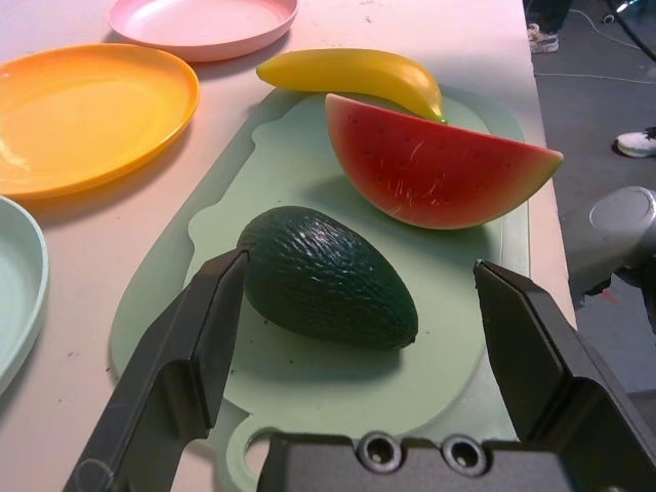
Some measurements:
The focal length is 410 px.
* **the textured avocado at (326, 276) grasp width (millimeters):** 49
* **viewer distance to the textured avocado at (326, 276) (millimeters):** 160
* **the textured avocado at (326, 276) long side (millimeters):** 86
